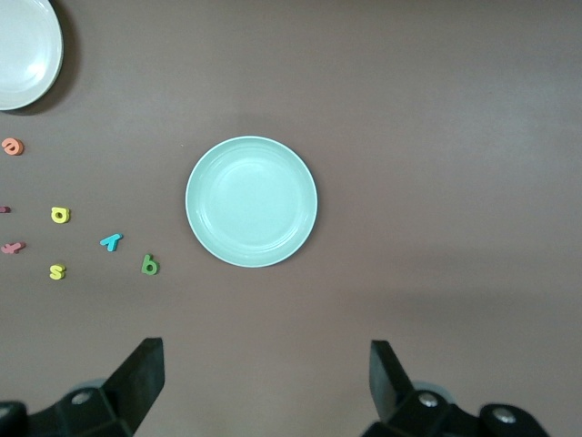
Direction check: does moving the blue plate located at (251, 193) to the cream-white plate located at (31, 36) mean going left or right in the image?
1: left
2: right
1
Is the blue plate located at (251, 193) narrow enough for fingers limited to a 36 centimeters opening?
1: Yes
2: No
1
quick one: in the image, would the blue plate located at (251, 193) go down or up to get to the cream-white plate located at (31, 36)?
1: down
2: up
2
